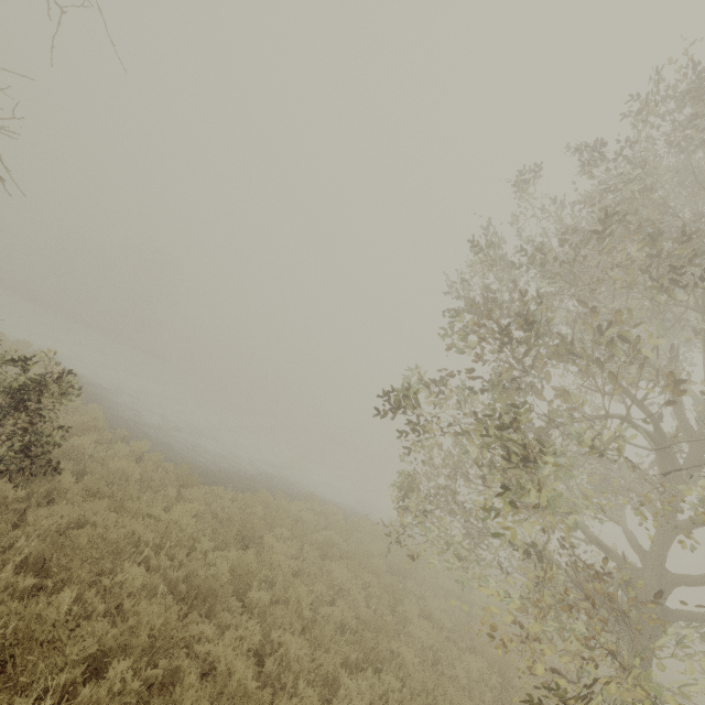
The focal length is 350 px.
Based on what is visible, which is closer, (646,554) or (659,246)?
(659,246)

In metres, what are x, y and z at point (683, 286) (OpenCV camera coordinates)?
(4.58, -0.91, 4.88)

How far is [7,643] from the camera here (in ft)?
11.3

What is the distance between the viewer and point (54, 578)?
468 cm

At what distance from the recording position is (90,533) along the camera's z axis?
5.75m

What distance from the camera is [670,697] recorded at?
10.4 feet

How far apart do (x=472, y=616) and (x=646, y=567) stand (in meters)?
5.46

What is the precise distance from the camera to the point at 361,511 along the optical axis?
1866 centimetres

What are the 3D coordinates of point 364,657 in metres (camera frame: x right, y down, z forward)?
(0.20, 5.38, 6.23)

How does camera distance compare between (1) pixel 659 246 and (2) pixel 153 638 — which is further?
(1) pixel 659 246

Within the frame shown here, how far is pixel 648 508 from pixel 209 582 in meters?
9.09

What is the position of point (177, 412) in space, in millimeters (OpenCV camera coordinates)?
(-10626, 3654, 21453)

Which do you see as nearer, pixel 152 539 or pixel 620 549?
pixel 152 539

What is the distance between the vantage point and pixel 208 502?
971 centimetres

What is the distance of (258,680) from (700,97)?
11517 mm

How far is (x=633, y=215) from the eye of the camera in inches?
243

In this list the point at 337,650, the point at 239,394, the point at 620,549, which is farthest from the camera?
the point at 239,394

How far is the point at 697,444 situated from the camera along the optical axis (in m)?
7.41

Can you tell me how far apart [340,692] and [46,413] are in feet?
21.2

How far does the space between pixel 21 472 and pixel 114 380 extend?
17.2m

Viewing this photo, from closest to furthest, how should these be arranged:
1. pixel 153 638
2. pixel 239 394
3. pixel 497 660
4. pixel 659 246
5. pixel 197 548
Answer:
pixel 153 638 → pixel 659 246 → pixel 197 548 → pixel 497 660 → pixel 239 394
